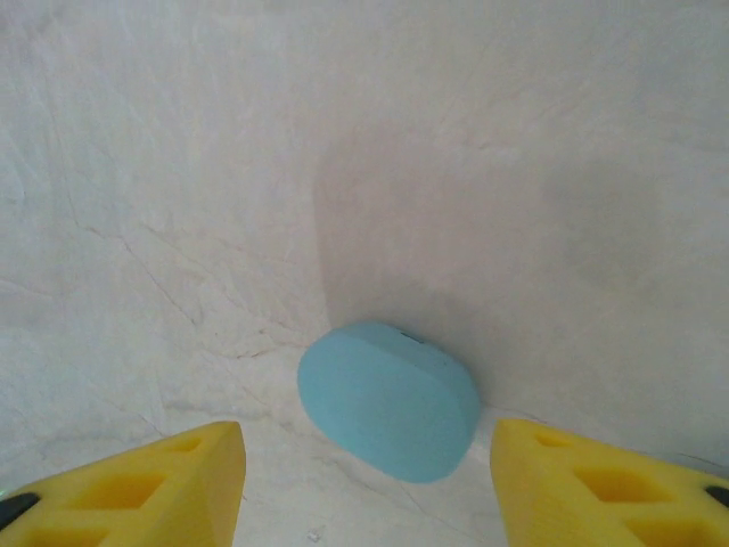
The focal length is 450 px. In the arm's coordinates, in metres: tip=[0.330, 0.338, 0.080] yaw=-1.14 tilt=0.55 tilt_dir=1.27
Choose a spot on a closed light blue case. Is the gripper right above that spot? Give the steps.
Closed light blue case: pixel (387, 399)
Going straight down, the gripper lands at: (425, 381)
Offset right in the picture ≈ -0.012 m
Offset up in the picture ≈ -0.007 m
Picture right, in the arm's axes = (cos(yaw), sin(yaw)) = (cos(-1.14), sin(-1.14)) = (0.418, -0.909)
Picture up, in the arm's axes = (-sin(yaw), cos(yaw)) = (0.909, 0.418)
Move = offset right × picture right + offset up × picture up = -0.012 × (0.418, -0.909) + (-0.007) × (0.909, 0.418) = (-0.011, 0.008) m
New position = tip + move = (0.330, 0.338) + (-0.011, 0.008) = (0.319, 0.346) m
Distance to move = √((-0.011)² + 0.008²) = 0.014 m
Lined up (within 0.02 m)? 0.014 < 0.02, so yes
